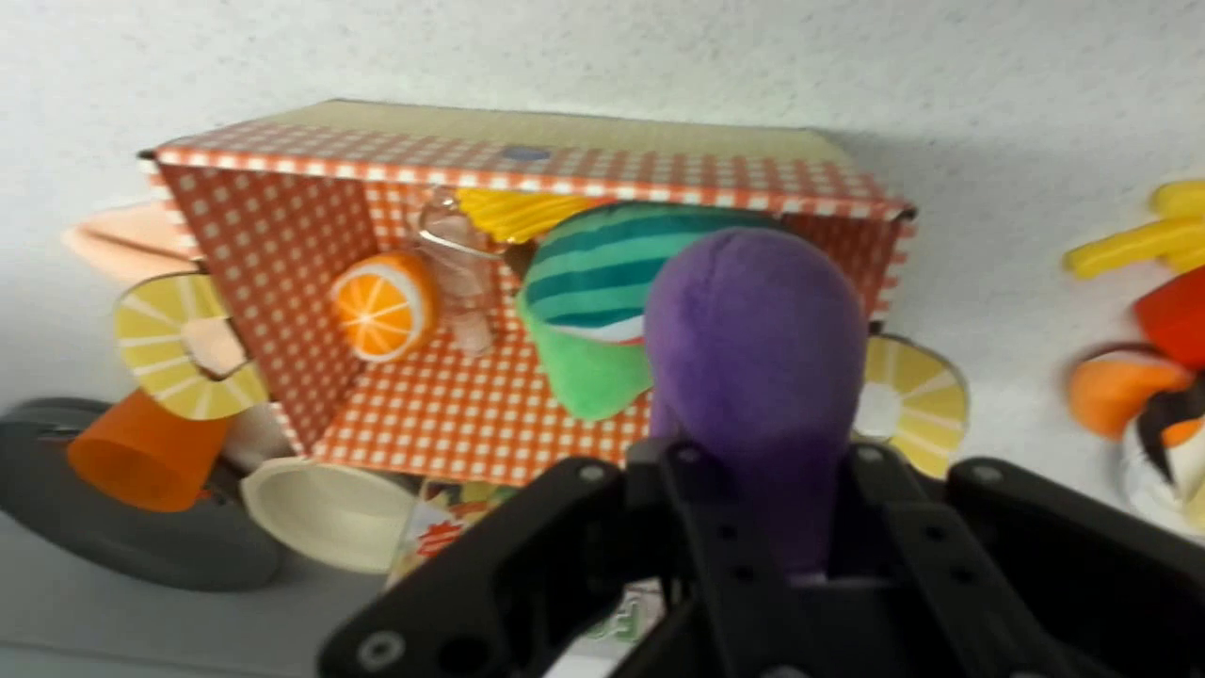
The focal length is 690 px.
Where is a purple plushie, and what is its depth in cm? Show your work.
Position in the image: (754, 348)
Edge pixels: (653, 377), (854, 417)
Size in the image = sqrt((854 - 653)**2 + (417 - 377)**2) = 205 px
Physical size ~ 3.9 cm
Depth = focal length * physical size / size in the image = 690 * 3.9 / 205 = 13.1 cm
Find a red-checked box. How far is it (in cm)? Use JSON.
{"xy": [452, 173], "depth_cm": 22.7}
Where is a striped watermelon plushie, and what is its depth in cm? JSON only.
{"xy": [607, 273], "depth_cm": 23.2}
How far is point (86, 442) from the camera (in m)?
0.420
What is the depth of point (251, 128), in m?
0.269
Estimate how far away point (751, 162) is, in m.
0.252
